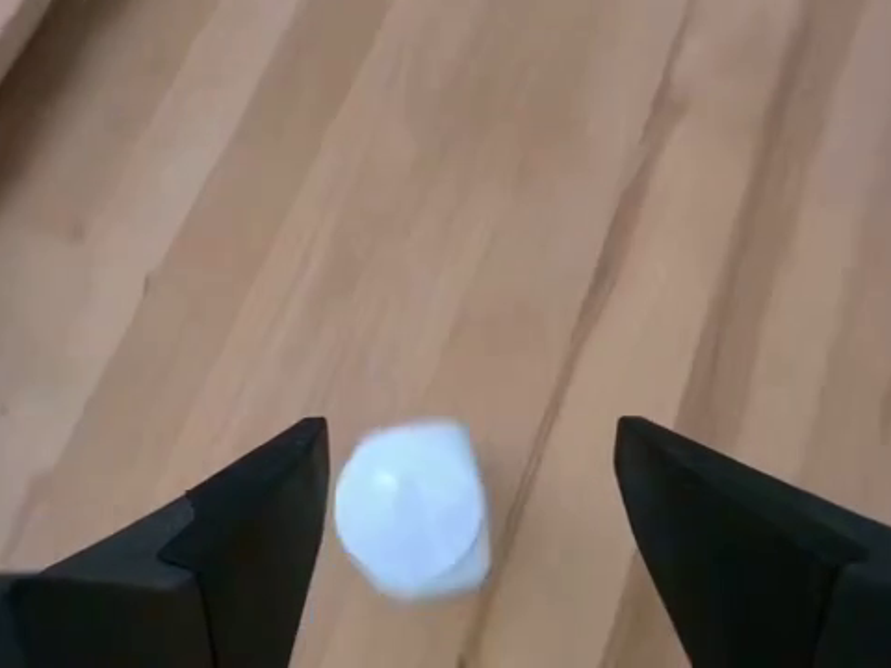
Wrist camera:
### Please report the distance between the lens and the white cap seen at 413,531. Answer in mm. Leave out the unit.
150

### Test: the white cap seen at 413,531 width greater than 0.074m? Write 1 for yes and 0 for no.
0

